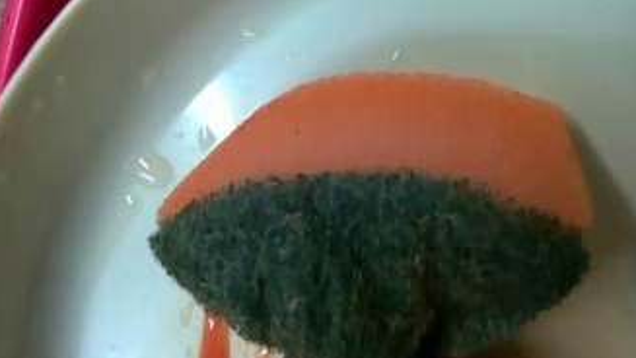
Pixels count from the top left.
Input: The spot at pixel 421,327 is how far from the camera?
Output: ~2.8 inches
Input: Is the spot at pixel 533,74 nearer to the camera than the spot at pixel 372,170, or the other way round?
Output: the spot at pixel 372,170
Input: How far does the camera sit from the spot at pixel 28,98?
Output: ~3.8 inches
Input: Please compute the straight-line distance between the spot at pixel 533,74 and the spot at pixel 220,296.
Output: ~2.2 inches
